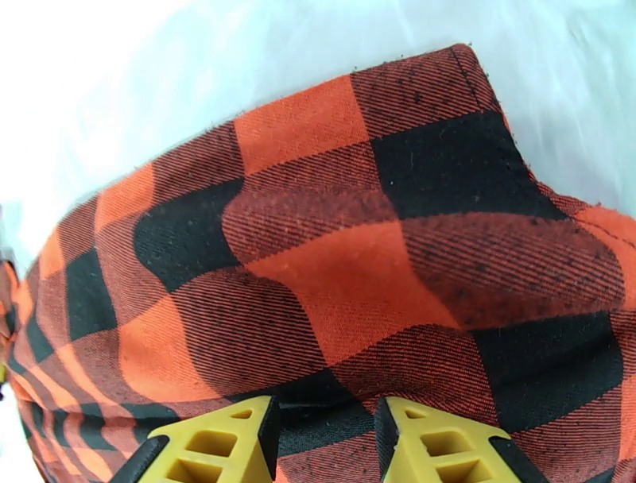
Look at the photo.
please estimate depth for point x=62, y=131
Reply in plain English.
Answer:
The z-distance from the camera to point x=62, y=131 is 5.7 inches.
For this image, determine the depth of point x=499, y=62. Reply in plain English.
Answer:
The depth of point x=499, y=62 is 2.9 inches.
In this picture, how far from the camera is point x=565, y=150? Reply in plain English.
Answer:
The camera sees point x=565, y=150 at a depth of 2.8 inches.
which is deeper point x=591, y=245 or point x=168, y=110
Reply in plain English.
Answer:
Of the two, point x=591, y=245 and point x=168, y=110, the farther is point x=168, y=110.
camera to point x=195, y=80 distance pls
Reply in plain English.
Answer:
Measured from the camera, point x=195, y=80 is 4.2 inches away.
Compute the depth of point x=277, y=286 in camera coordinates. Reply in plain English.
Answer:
In this image, the depth of point x=277, y=286 is roughly 3.6 inches.
